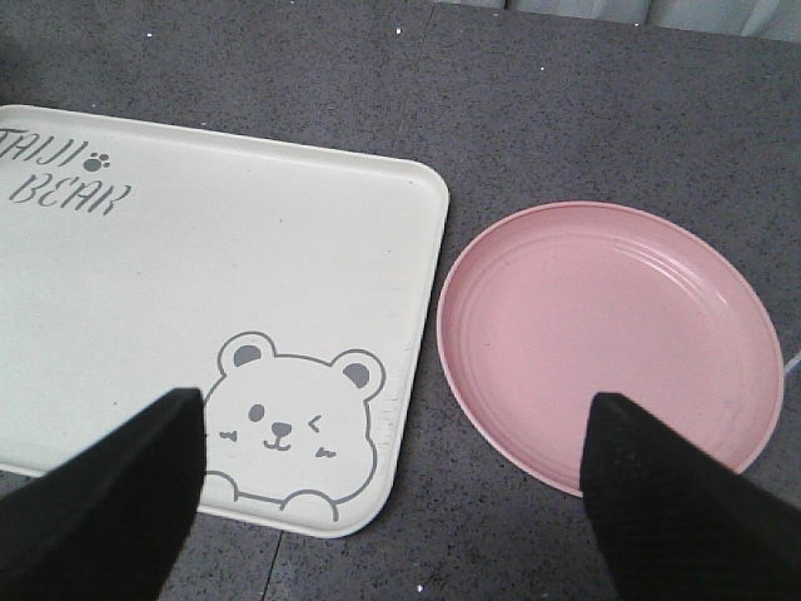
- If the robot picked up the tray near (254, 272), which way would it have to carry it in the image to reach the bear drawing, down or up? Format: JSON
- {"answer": "down"}
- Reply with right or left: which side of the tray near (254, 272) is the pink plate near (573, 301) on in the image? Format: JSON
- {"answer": "right"}
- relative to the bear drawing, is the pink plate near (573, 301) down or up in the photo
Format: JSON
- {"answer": "up"}
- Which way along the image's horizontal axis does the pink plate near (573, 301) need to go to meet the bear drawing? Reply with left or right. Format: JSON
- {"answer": "left"}
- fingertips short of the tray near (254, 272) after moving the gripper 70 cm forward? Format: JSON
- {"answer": false}
